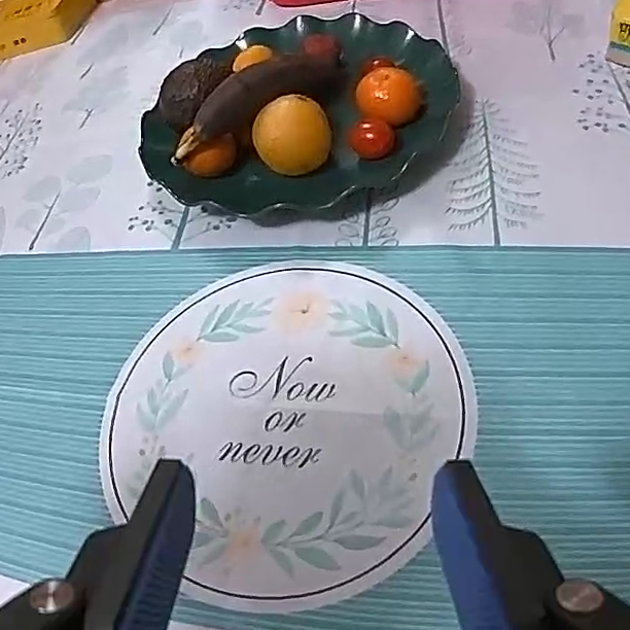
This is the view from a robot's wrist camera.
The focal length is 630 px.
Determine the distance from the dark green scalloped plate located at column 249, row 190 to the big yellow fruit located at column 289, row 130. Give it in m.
0.052 metres.
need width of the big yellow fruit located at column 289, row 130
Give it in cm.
5.2 centimetres.
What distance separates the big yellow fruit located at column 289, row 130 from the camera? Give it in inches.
15.6 inches.
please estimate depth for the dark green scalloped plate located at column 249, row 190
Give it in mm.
422 millimetres.
